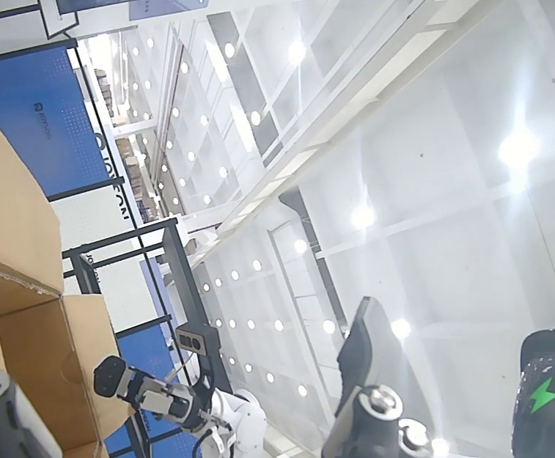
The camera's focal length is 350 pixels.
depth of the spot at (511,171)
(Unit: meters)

4.84

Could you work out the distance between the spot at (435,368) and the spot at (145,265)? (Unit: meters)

4.65

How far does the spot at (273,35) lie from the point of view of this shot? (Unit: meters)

5.51

